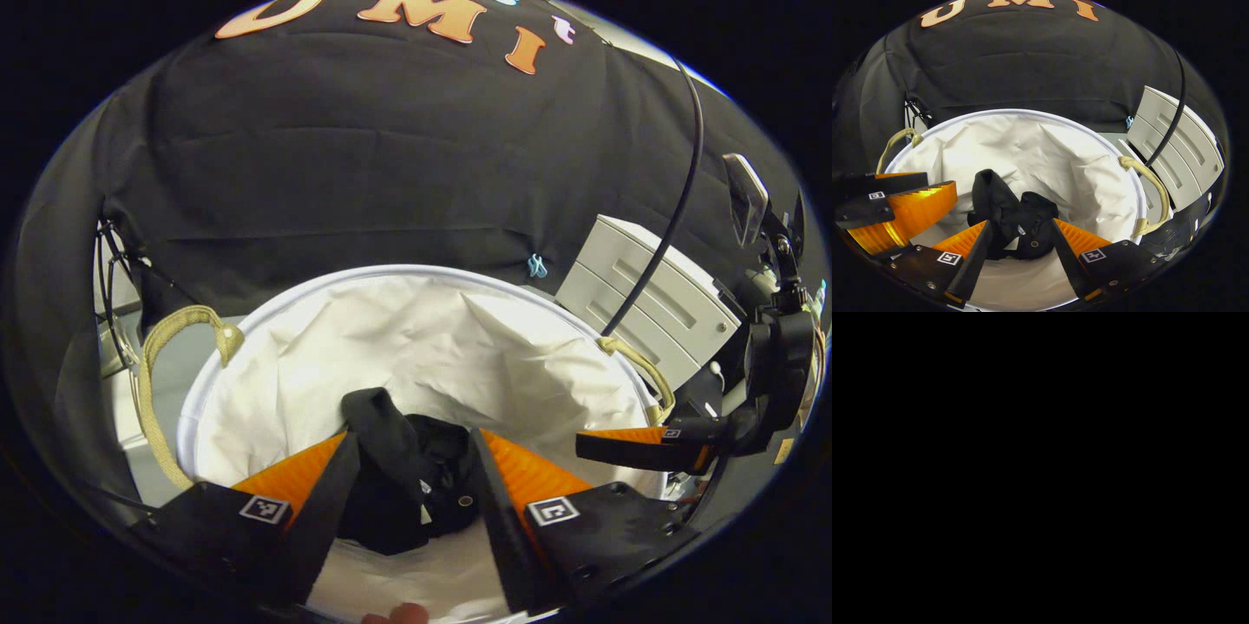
range to point (972, 233) - 0.093 m
farther from camera (point (991, 119) vs point (1109, 180)) - Point (991, 119)
nearest pick (point (1079, 136), point (989, 63)) - Point (1079, 136)
